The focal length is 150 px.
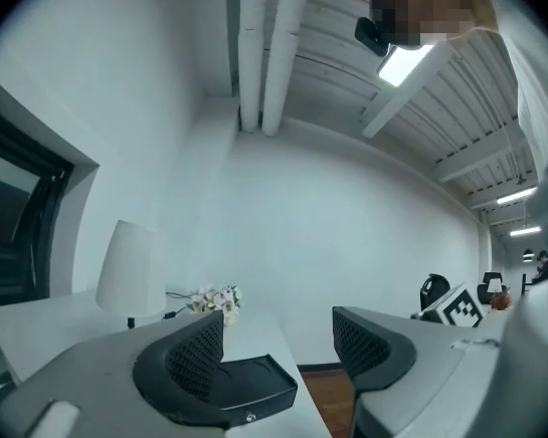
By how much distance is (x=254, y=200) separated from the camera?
133.9cm

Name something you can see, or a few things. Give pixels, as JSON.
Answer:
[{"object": "black box", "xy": [249, 380]}]

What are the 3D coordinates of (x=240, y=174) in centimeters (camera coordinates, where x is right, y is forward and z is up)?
(-30.6, 137.1, 41.8)

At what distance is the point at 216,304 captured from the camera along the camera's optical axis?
1.575 ft

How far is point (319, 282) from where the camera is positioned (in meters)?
1.273

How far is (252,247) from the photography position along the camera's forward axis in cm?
125.8

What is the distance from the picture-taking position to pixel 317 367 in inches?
43.76

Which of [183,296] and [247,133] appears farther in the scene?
[247,133]

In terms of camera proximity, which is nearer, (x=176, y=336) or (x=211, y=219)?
(x=176, y=336)

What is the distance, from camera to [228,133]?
1.225m

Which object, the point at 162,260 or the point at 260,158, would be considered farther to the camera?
the point at 260,158

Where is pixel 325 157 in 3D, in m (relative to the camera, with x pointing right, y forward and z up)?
(0.541, 1.524, 0.661)

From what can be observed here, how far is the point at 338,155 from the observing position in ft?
5.097

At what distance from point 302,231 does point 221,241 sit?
70.7cm

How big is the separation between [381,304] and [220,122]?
2.471 metres

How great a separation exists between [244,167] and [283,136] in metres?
0.551

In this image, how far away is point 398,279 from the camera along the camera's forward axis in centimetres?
138.8

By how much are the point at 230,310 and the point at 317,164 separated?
58.08 inches
